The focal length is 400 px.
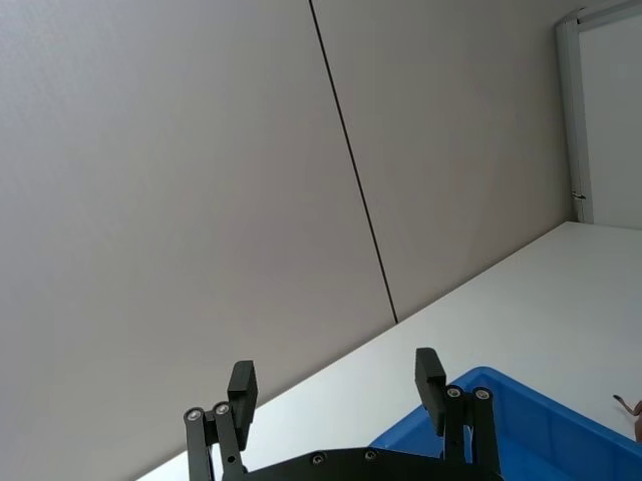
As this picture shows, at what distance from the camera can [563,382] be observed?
1.368 feet

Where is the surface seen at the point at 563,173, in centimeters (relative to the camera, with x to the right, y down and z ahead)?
(45.6, -11.6, 74.3)

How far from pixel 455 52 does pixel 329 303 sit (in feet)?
1.367

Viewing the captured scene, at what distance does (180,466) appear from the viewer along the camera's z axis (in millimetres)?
453

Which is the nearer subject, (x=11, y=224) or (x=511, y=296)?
(x=11, y=224)

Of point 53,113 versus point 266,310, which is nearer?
point 53,113

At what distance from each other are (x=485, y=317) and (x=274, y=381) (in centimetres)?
30.8

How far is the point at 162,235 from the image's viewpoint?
43.7cm

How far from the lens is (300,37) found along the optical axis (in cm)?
48.0

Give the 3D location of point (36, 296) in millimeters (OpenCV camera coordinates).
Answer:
(-284, 61, 388)

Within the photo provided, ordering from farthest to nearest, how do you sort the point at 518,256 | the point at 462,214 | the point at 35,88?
1. the point at 518,256
2. the point at 462,214
3. the point at 35,88

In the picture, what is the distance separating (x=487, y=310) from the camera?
0.576 meters

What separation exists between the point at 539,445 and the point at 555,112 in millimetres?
595

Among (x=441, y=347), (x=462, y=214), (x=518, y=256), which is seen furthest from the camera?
(x=518, y=256)

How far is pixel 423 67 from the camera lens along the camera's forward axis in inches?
22.33

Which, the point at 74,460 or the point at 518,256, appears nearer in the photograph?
the point at 74,460

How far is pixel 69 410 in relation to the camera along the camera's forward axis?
1.365 ft

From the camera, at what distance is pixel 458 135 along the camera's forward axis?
61.5 centimetres

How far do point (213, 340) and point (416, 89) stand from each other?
1.445 ft

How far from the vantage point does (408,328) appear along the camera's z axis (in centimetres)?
58.9

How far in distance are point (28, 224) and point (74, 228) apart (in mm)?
38

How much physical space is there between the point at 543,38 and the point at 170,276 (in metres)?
0.702

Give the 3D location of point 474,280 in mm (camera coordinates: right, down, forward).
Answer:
(257, 76, 664)
